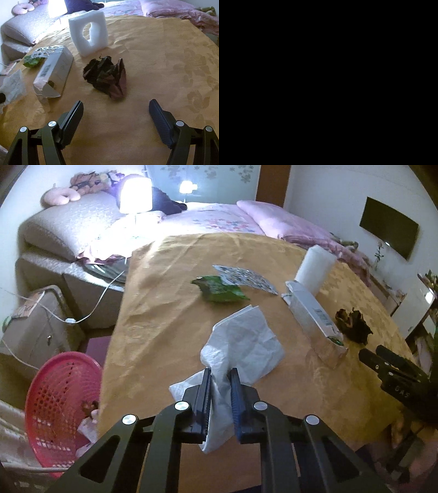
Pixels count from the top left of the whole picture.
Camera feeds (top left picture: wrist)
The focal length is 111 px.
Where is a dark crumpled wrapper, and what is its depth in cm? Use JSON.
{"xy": [106, 75], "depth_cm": 12.2}
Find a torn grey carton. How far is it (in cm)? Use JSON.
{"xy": [54, 72], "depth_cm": 14.4}
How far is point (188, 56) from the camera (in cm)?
17.5
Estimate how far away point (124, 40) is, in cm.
23.9
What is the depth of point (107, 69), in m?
0.13
